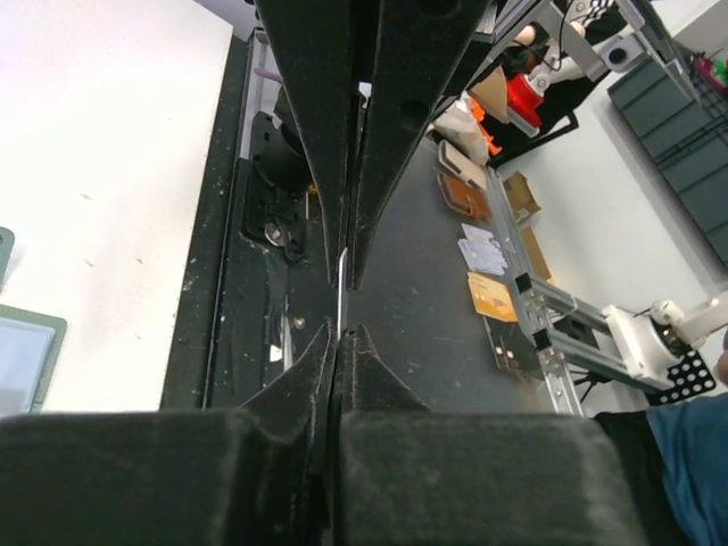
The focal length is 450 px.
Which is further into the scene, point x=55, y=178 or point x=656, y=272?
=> point x=656, y=272
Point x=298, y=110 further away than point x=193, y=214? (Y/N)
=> N
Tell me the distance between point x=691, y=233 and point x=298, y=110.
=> roughly 239.0 cm
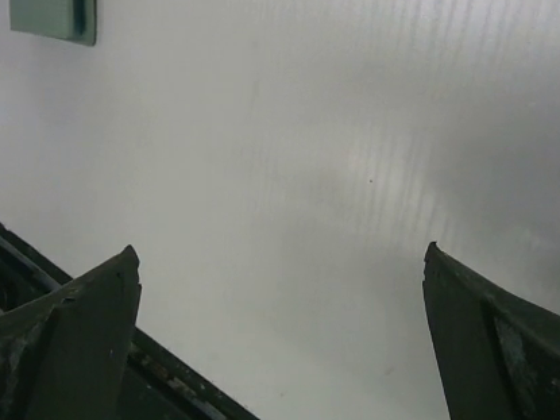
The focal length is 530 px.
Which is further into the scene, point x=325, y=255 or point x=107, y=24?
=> point x=107, y=24
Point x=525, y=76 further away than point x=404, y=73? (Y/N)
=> N
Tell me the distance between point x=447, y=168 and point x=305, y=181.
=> roughly 6.5 cm
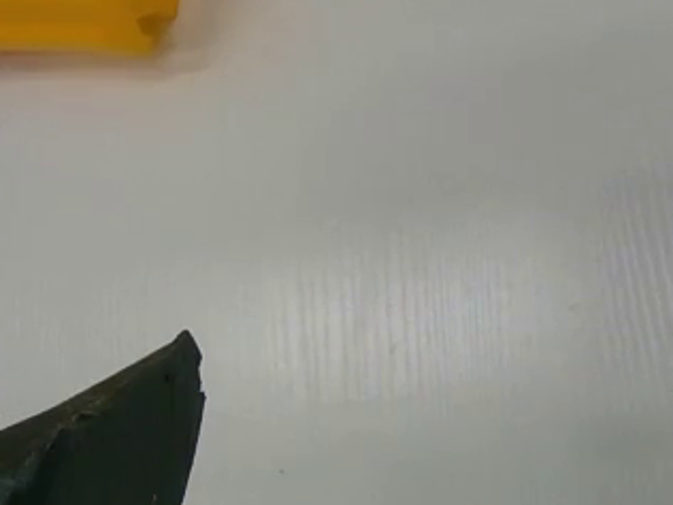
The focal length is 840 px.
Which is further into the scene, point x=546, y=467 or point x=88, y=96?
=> point x=88, y=96
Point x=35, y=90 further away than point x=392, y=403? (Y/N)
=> Y
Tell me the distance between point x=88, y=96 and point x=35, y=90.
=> roughly 3.3 cm
